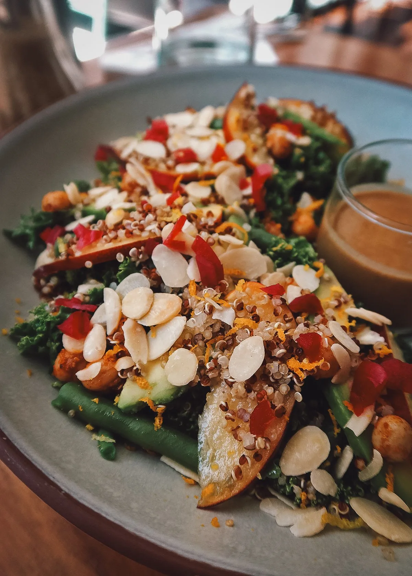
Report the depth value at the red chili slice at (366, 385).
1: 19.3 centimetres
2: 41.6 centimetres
1
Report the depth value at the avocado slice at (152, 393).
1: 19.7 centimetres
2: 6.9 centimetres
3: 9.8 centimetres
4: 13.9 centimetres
1
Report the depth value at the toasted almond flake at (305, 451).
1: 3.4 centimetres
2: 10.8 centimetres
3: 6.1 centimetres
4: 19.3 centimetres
4
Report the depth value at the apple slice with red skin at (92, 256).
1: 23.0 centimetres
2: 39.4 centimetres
1
